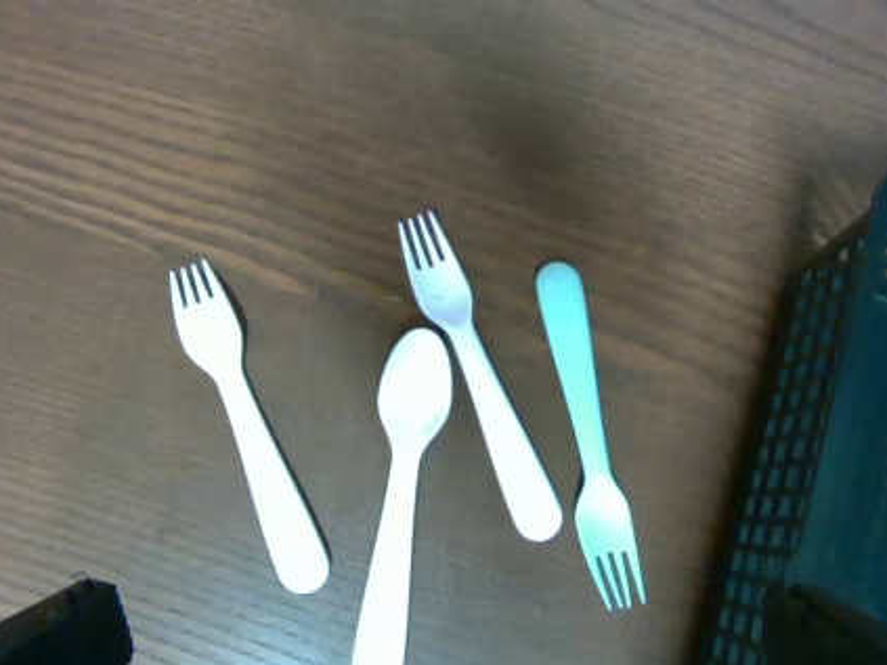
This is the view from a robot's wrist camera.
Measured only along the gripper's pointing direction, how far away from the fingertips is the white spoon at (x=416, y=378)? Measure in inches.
8.2
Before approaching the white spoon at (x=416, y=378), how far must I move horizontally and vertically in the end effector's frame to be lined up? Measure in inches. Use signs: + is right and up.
[-0.3, -2.6]
